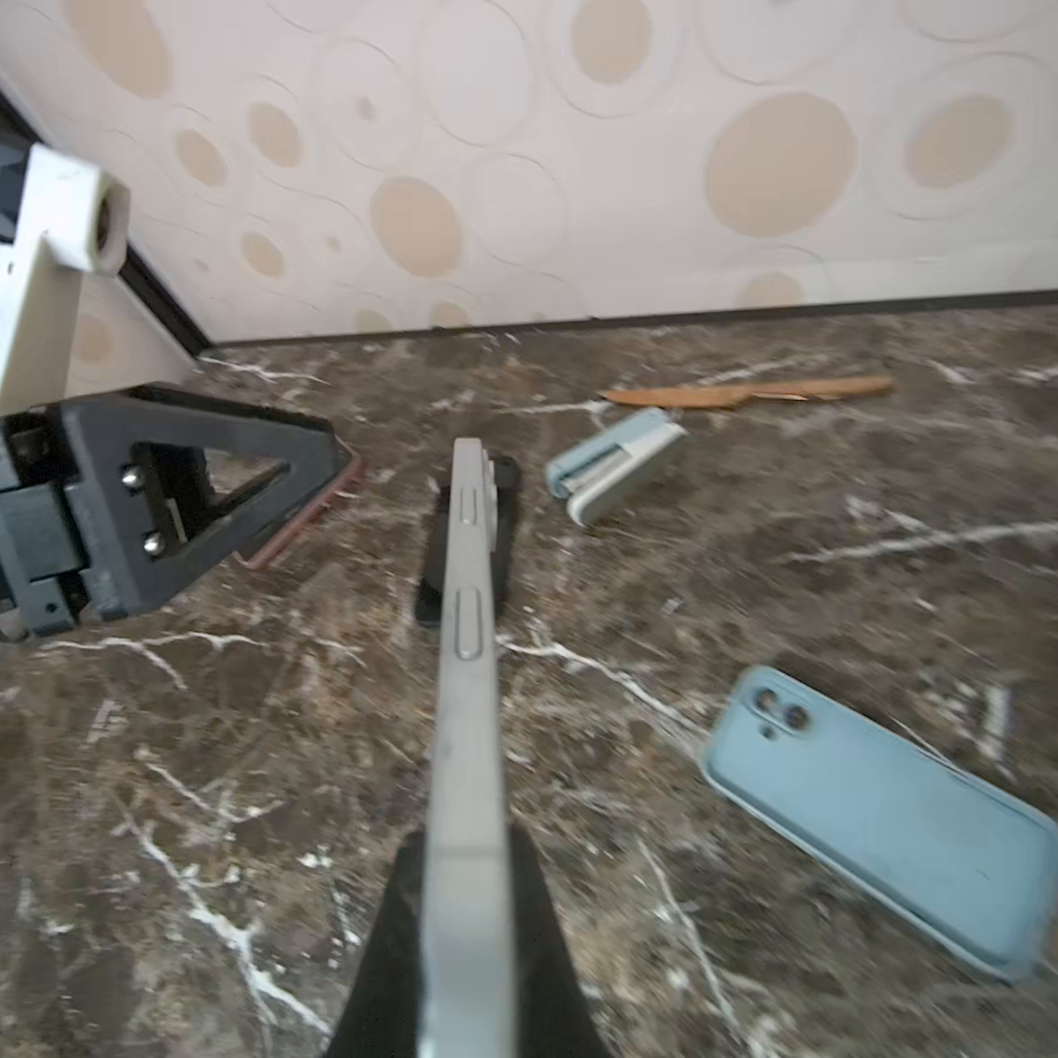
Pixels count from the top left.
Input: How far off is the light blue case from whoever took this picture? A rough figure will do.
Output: 29 centimeters.
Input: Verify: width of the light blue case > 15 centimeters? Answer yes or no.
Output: No.
